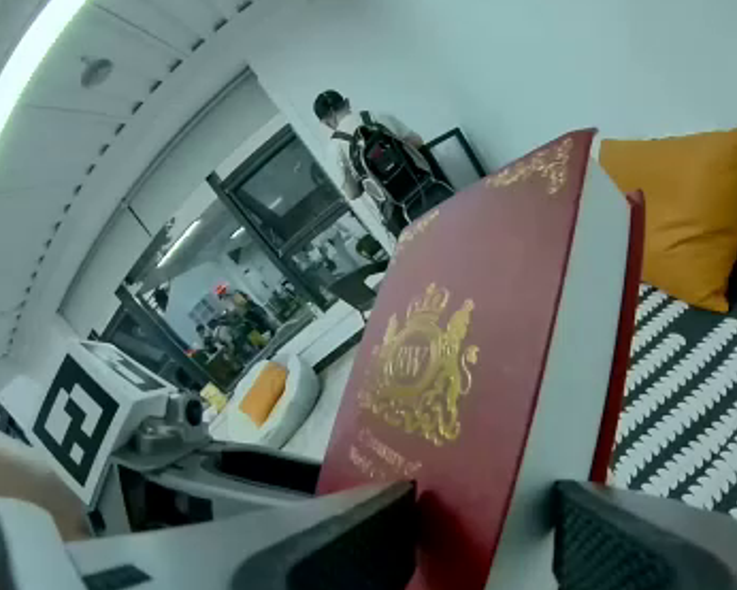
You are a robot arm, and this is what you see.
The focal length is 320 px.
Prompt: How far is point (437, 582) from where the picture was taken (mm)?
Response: Depth: 89 millimetres.

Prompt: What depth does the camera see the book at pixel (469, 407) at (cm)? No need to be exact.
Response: Approximately 10 centimetres.

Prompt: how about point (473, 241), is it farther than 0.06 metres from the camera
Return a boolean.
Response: True

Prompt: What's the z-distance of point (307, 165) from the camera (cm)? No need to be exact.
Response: Its depth is about 290 centimetres.

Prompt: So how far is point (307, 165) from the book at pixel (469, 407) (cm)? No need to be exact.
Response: That's roughly 308 centimetres.

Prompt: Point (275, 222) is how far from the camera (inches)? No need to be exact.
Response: 120 inches from the camera.

